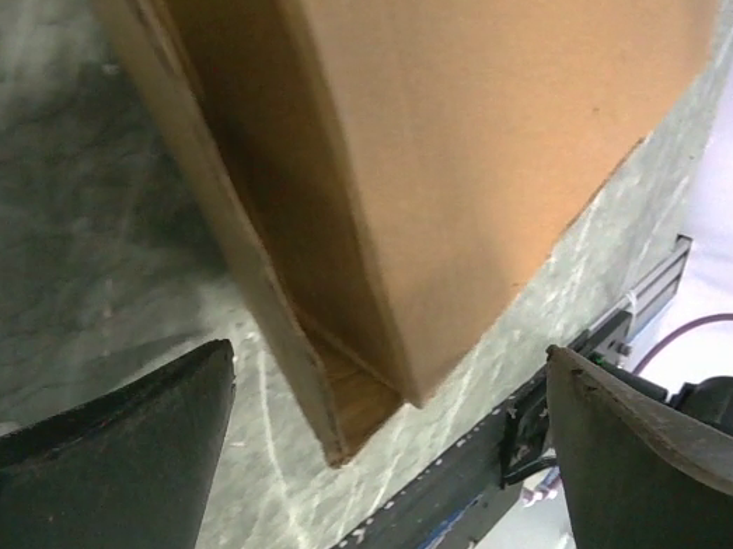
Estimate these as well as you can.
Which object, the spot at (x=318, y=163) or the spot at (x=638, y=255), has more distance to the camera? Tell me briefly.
The spot at (x=638, y=255), by depth.
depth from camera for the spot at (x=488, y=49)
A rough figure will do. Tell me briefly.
11 cm.
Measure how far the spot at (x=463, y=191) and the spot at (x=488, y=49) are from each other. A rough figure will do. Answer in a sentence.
My estimate is 3 cm.
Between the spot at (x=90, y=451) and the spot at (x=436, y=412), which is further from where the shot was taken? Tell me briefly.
Farther: the spot at (x=436, y=412)
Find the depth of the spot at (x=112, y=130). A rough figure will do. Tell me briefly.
13 cm, roughly.
